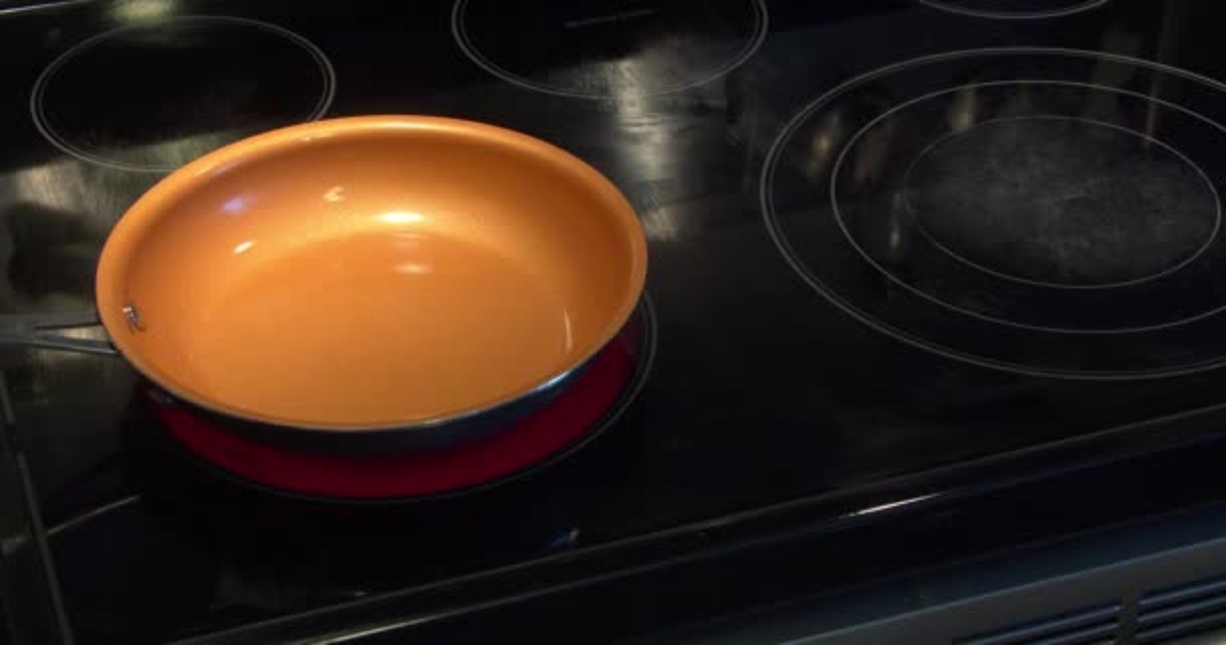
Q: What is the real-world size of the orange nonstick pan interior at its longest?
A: Roughly 0.25 m
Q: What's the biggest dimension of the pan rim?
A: Roughly 0.25 m
